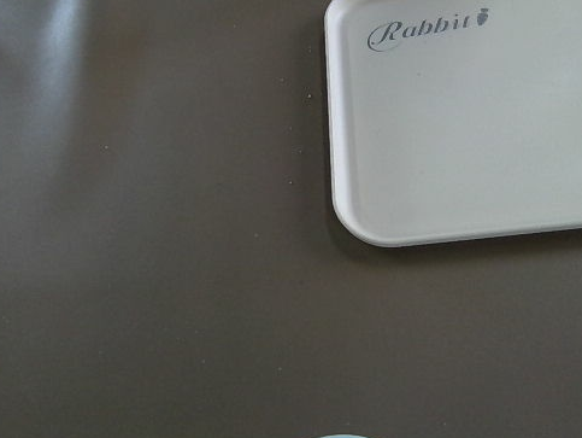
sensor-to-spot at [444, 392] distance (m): 0.284
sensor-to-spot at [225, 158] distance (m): 0.385
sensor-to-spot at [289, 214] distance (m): 0.353
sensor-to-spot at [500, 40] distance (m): 0.377
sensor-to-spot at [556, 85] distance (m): 0.351
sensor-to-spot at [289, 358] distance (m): 0.310
